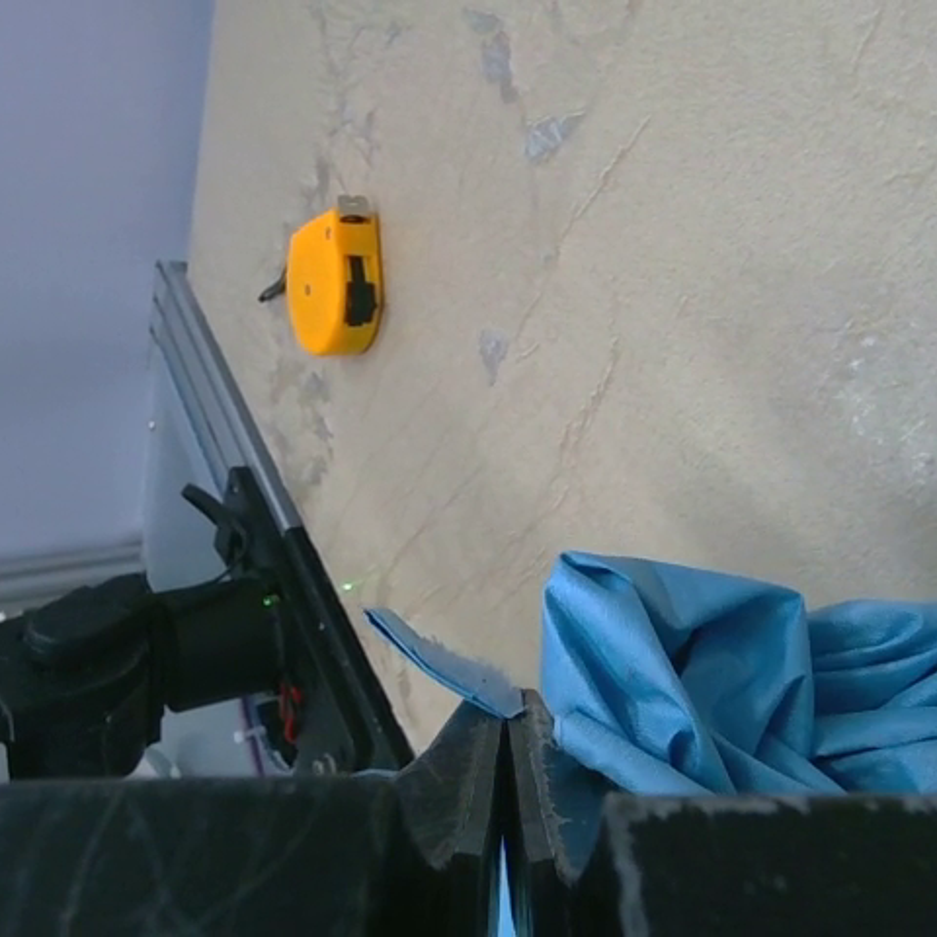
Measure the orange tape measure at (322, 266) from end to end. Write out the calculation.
Actual size ≈ 5.5 cm
Opposite edges: (322, 215), (322, 354)
Size in the image = 354 − 215 = 139 px
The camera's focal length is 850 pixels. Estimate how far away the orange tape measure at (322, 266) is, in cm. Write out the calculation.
Depth = focal length × actual size / size in the image = 850 × 5.5 / 139 = 33.6 cm
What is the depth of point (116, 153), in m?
0.532
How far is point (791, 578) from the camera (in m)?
0.195
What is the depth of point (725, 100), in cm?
19.5
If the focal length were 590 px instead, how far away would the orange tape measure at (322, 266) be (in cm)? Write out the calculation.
Depth = focal length × actual size / size in the image = 590 × 5.5 / 139 = 23.3 cm
